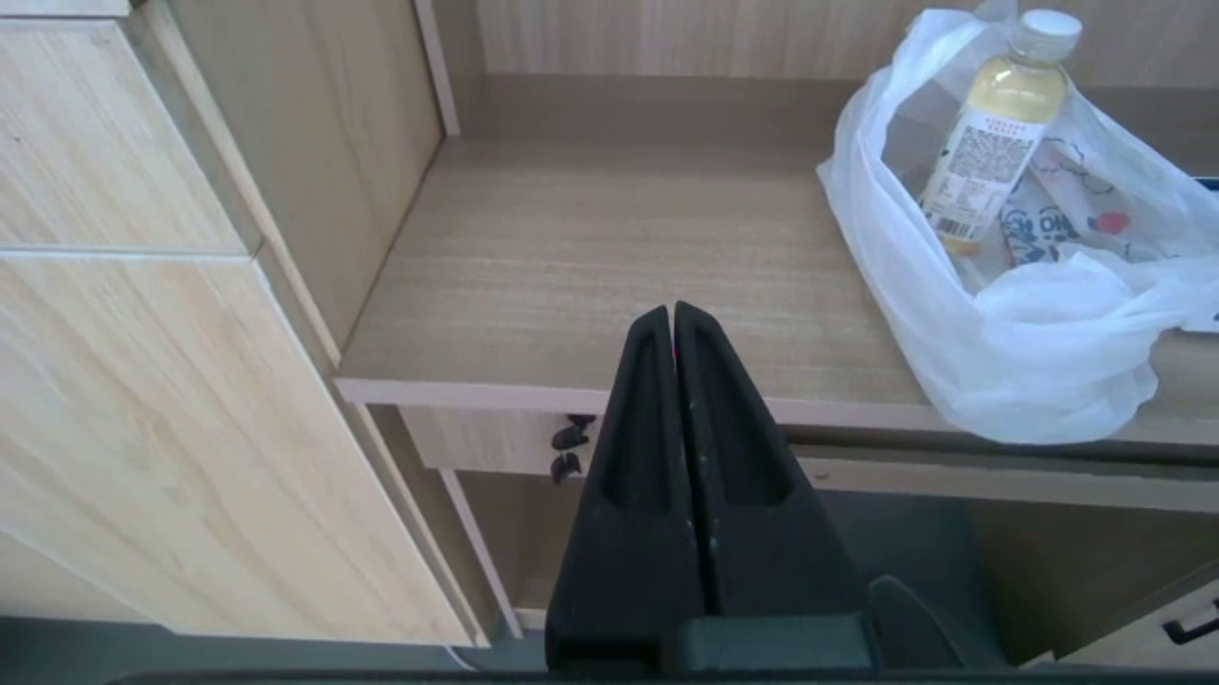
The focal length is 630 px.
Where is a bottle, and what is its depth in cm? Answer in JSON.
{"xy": [1018, 94], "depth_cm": 43.2}
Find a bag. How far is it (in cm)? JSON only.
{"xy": [1025, 339], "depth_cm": 34.5}
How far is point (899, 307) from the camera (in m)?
0.40
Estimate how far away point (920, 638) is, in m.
1.01
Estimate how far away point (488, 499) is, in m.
0.72
